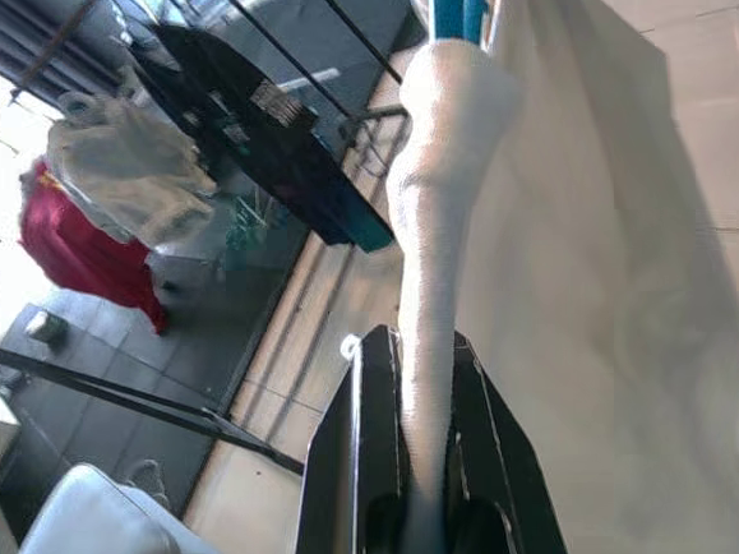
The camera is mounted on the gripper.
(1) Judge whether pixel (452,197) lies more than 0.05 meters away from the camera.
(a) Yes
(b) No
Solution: a
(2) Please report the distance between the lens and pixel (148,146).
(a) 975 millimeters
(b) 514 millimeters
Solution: a
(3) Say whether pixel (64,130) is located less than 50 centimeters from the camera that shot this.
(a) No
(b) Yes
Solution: a
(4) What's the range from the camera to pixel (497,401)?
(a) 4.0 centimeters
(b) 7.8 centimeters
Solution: b
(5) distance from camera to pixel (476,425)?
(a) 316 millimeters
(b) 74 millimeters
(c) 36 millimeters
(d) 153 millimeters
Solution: b
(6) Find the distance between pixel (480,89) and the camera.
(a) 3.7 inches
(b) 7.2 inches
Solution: a
